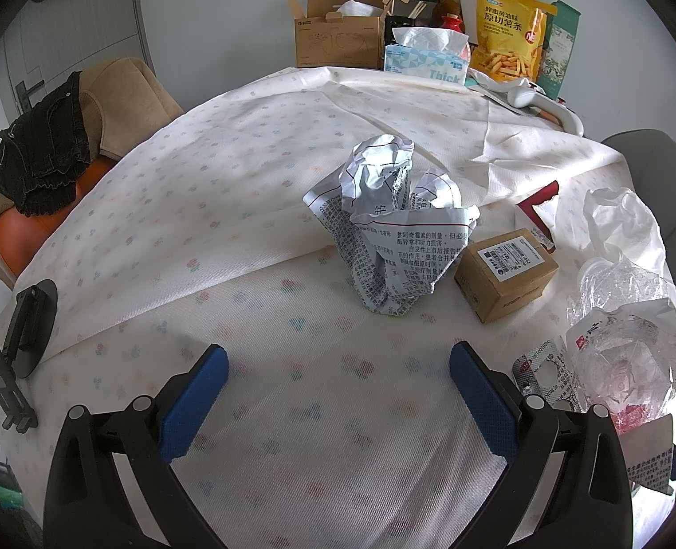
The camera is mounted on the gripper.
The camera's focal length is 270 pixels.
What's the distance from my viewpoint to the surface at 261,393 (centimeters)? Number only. 10.5
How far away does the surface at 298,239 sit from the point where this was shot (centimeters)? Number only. 13.9
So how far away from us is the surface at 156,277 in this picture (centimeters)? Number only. 12.2
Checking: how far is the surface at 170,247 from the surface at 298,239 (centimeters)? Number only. 8.7
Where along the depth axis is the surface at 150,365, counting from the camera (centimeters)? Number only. 10.9
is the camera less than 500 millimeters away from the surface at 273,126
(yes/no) Yes.
